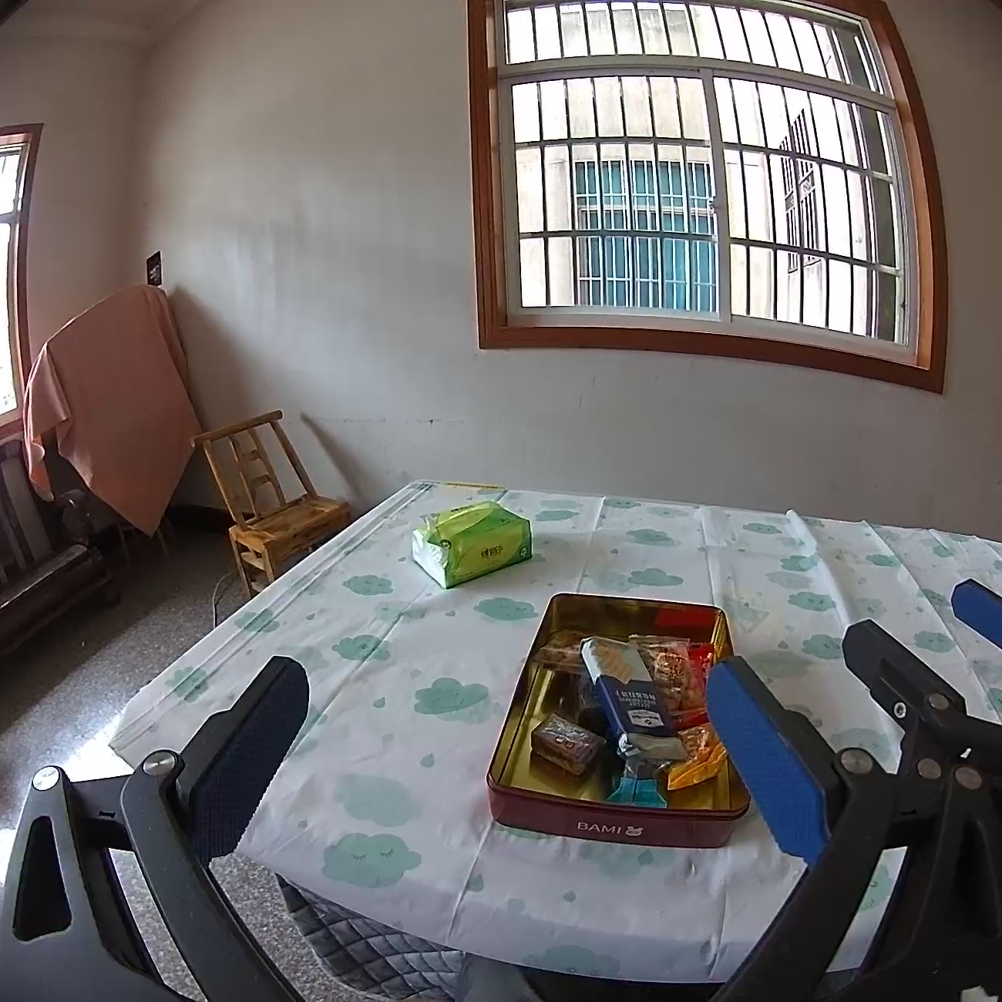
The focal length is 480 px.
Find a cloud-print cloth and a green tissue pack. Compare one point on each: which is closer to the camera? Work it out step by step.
Cloud-print cloth: pixel (374, 815), depth ≈ 29.0 cm
Green tissue pack: pixel (459, 544), depth ≈ 58.4 cm
Depths: 29.0 < 58.4
Closer: cloud-print cloth
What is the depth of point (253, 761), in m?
0.082
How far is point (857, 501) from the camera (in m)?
1.235
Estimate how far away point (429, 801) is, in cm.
30.5
